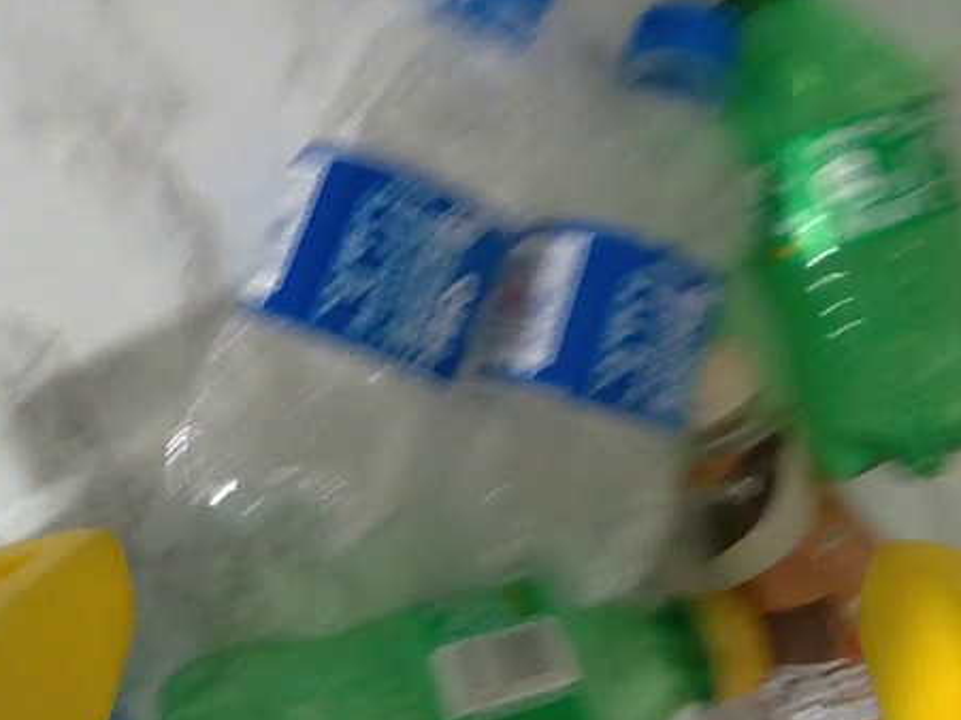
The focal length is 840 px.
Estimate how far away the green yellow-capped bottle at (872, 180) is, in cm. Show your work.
True span ≈ 4.9 cm
Edges: (760, 214), (950, 158)
Span in pixels = √((950 − 760)² + (214 − 158)²) = 198 px
Depth = focal length × true span ÷ span in pixels = 840 × 4.9 ÷ 198 = 20.8 cm
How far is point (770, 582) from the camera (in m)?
0.234
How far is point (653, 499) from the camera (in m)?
0.202
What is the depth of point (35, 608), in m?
0.079
